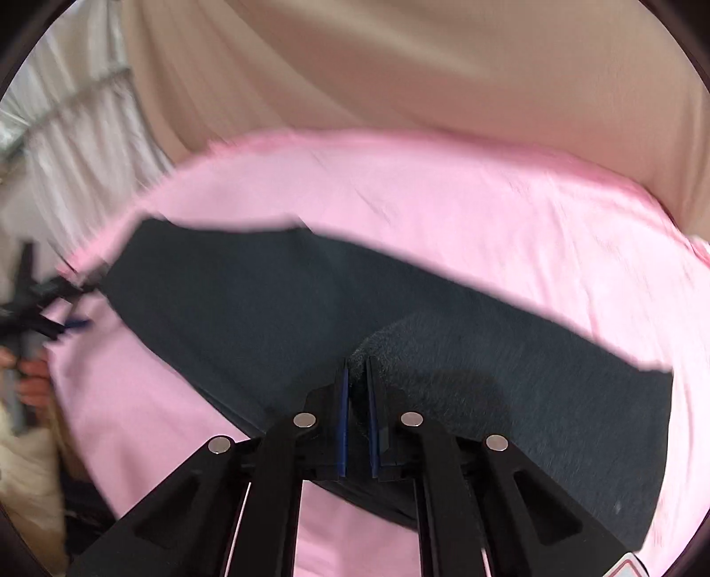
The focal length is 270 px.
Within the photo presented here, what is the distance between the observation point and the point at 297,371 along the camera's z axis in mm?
169

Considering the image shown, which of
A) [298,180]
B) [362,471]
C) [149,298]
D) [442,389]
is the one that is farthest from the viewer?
[298,180]

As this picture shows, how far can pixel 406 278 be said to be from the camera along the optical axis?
0.208 m

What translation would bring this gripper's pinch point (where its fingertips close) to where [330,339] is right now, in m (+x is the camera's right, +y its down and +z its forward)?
(-0.019, -0.009, 0.053)

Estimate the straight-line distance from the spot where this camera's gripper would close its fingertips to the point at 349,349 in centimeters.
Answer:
4.6

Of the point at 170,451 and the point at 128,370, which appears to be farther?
the point at 128,370

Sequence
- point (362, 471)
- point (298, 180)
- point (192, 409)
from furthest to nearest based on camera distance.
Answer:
point (298, 180) → point (192, 409) → point (362, 471)

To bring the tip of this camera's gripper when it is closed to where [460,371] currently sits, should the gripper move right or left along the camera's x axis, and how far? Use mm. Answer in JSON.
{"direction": "right", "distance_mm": 59}

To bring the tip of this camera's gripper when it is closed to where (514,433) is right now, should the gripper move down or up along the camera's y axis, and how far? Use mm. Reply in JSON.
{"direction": "down", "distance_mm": 38}

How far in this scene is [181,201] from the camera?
17.51 inches

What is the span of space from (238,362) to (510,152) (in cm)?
48.2

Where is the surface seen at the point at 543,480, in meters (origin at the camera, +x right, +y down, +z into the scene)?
(0.046, 0.045, 0.045)

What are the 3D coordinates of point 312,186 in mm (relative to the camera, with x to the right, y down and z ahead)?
(-63, -157, 361)

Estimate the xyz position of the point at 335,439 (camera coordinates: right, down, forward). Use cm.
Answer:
(-0.6, 4.0, 7.1)

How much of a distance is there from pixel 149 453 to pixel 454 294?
267 millimetres

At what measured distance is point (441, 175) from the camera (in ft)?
1.106

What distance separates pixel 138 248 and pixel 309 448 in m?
0.390

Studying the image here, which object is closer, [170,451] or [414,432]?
[414,432]

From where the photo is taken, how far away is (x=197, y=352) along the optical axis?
187 mm

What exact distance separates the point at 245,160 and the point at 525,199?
1.867 ft

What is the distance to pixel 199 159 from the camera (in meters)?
0.691

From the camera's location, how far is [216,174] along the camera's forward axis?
1.701 feet

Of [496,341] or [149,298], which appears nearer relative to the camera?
[496,341]

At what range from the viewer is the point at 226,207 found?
365 millimetres

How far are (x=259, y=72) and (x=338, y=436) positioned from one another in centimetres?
67.2

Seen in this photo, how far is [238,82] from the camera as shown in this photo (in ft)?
1.517

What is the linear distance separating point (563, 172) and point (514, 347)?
1.179ft
